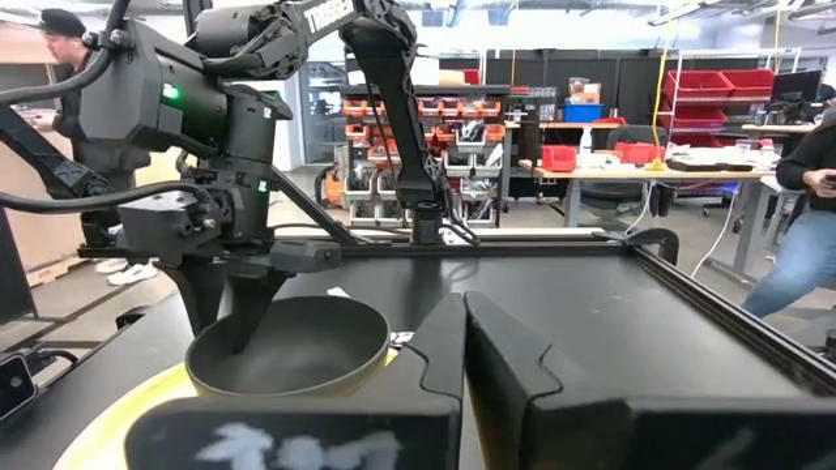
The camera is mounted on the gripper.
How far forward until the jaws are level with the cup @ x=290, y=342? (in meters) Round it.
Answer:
0.23 m.
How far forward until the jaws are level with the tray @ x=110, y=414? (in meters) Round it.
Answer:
0.15 m.
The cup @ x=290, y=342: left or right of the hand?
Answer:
Left.
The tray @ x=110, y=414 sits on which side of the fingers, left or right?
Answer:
Left.
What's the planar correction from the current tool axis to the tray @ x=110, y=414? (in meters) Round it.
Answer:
Left by 0.24 m / down by 0.18 m.
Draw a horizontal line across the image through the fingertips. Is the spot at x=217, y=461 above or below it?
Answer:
Below.
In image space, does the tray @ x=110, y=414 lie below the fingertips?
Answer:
Yes.
